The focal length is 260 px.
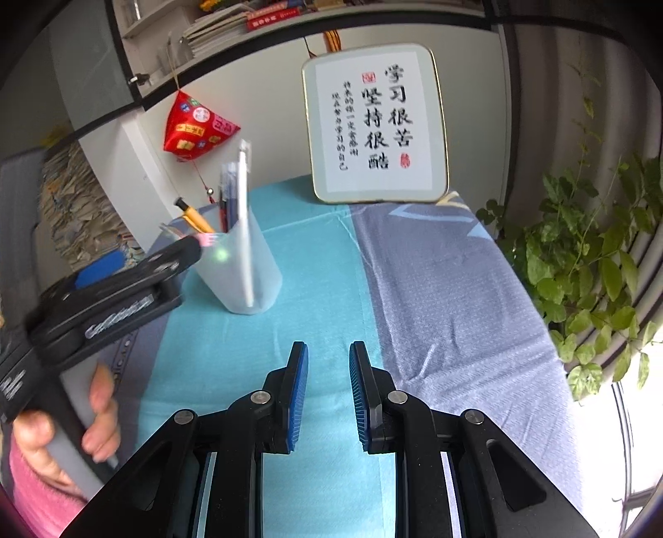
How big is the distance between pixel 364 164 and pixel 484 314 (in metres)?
0.24

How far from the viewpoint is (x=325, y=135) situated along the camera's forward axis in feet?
1.05

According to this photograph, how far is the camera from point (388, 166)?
12.18 inches

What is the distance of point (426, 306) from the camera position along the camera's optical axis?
0.696 feet

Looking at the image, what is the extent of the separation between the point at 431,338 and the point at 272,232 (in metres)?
0.26

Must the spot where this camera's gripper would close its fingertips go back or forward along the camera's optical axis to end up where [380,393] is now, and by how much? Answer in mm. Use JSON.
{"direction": "back", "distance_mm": 48}

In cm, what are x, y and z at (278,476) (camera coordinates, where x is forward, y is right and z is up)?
(14.1, -3.6, -13.7)

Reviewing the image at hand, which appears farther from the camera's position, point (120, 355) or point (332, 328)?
point (120, 355)

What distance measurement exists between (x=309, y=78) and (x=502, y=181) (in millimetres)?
693

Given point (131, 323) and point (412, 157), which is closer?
point (131, 323)

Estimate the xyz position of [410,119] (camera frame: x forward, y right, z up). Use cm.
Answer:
(27.2, 10.5, 21.3)

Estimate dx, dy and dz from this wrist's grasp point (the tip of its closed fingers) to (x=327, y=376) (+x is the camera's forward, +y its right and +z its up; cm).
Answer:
(6.1, -0.3, -3.6)

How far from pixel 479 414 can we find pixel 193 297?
0.32 m

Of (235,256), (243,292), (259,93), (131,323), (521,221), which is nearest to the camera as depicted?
(131,323)

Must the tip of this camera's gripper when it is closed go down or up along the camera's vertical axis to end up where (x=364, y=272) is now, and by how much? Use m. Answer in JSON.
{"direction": "up", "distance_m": 0.047}

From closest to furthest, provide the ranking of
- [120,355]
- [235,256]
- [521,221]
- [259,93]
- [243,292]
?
[235,256] < [243,292] < [120,355] < [259,93] < [521,221]

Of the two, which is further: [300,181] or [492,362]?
[300,181]

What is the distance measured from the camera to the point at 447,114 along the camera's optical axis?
51.6 cm

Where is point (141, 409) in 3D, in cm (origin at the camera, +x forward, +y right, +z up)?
(19.3, -20.1, -13.6)

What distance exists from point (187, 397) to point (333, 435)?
0.473 ft

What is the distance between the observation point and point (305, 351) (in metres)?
0.11

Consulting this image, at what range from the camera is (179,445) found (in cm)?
5.0

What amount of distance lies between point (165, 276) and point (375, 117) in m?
0.32

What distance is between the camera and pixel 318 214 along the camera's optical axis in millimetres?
351

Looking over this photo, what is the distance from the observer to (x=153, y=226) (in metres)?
0.70

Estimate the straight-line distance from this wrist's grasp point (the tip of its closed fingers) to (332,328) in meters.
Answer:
0.09

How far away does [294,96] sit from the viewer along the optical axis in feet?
1.65
